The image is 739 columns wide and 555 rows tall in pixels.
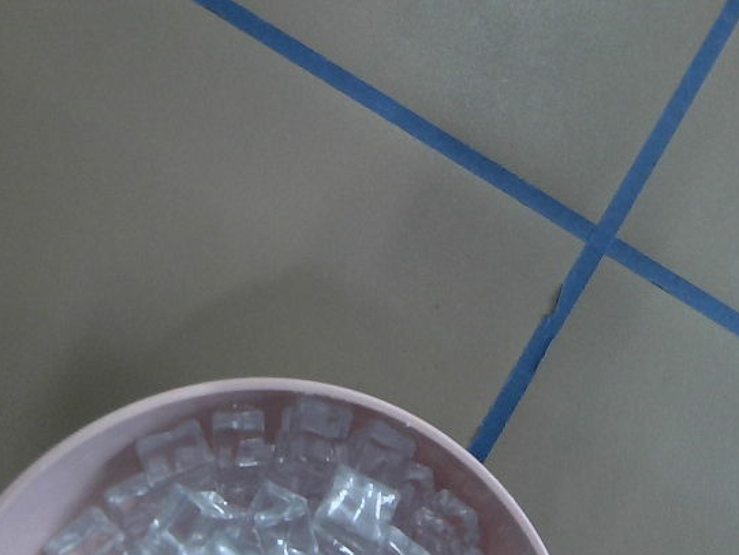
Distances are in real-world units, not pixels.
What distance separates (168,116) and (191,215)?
1.86 inches

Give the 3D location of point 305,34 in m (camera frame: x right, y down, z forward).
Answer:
(-0.031, -0.115, 0.300)

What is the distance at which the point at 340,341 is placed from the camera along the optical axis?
295 millimetres

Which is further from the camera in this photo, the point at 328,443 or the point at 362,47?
the point at 362,47

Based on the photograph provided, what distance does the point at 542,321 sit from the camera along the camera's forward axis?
0.986 feet

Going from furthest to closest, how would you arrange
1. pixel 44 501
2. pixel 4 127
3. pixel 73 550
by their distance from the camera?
pixel 4 127
pixel 73 550
pixel 44 501

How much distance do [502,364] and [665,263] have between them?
9.5cm

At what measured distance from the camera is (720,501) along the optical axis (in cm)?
30.2

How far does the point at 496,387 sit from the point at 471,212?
3.30 inches

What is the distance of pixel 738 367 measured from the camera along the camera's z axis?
1.003ft

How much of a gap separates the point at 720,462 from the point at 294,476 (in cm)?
20.8

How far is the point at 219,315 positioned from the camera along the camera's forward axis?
0.957ft

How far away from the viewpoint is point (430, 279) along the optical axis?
0.979 ft

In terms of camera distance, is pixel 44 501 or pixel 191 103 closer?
pixel 44 501

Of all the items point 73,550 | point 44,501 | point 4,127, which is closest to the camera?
point 44,501

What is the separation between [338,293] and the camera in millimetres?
296

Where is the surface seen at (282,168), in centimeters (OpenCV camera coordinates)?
(-4.1, -5.1, 29.7)

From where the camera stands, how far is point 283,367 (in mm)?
292

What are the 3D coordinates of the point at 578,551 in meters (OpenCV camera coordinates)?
(0.098, 0.129, 0.297)

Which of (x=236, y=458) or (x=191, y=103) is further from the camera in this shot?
(x=191, y=103)

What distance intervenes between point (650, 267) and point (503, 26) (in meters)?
0.137

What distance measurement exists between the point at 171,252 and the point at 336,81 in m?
0.111

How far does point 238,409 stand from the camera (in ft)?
0.805
